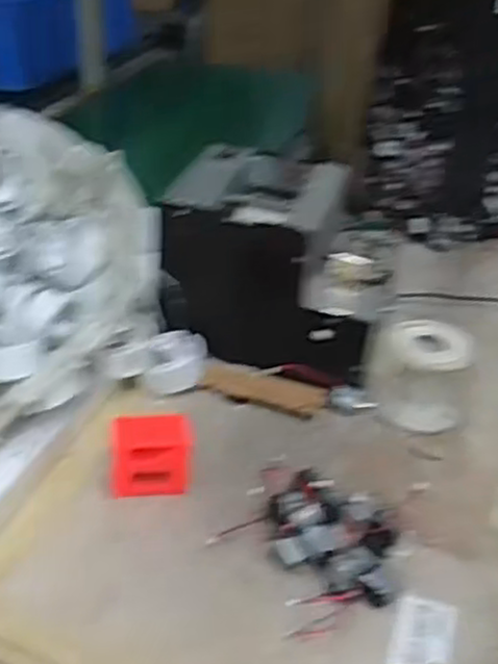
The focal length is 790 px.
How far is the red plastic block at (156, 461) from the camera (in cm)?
54.5
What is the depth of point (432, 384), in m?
0.57
